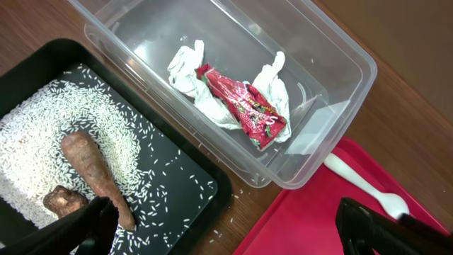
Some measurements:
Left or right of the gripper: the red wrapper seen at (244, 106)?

With respect to the fingers, the red wrapper seen at (244, 106) is located on the right.

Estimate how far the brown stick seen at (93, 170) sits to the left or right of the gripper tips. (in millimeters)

To line the gripper up with the brown stick seen at (93, 170), it needs to move 145 millimeters left.

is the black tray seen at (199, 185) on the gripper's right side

Nope

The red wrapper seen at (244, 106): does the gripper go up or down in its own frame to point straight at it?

To aim directly at the red wrapper seen at (244, 106), the end effector must shift, in its own frame, down.

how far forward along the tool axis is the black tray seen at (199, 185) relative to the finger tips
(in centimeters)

Depth-wise, along the approach, the black tray seen at (199, 185) lies in front of the fingers by 16.2 centimeters.

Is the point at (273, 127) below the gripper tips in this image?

Nope.

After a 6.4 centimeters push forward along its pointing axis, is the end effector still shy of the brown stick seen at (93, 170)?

Yep

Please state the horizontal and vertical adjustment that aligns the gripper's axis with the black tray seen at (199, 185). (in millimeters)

The alignment correction needed for the black tray seen at (199, 185) in the gripper's own frame is 35 millimeters left and 122 millimeters down.

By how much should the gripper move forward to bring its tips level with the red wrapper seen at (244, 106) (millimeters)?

In the gripper's forward direction, the gap from the tips to the red wrapper seen at (244, 106) measures 211 millimeters.

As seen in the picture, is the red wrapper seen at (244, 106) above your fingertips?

Yep.

